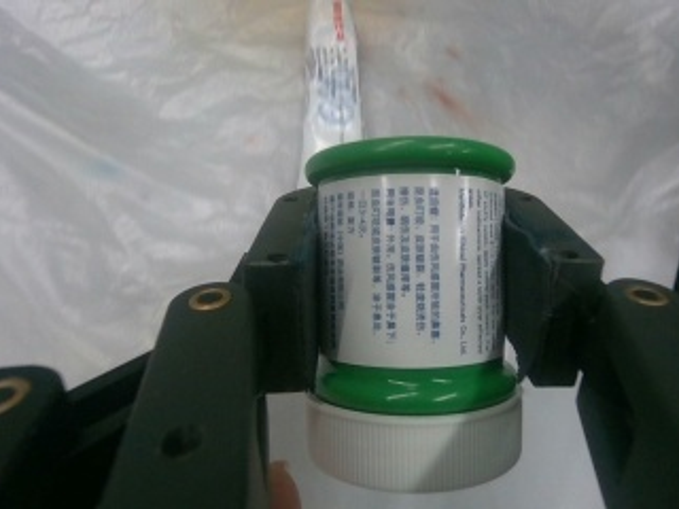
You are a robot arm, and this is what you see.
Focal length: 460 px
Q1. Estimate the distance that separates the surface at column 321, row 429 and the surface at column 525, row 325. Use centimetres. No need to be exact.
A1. 4 cm

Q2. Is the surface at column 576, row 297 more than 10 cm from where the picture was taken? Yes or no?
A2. no

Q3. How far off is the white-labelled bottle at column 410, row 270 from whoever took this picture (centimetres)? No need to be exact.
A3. 9 cm

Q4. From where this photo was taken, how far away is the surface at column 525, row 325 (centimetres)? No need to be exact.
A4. 9 cm

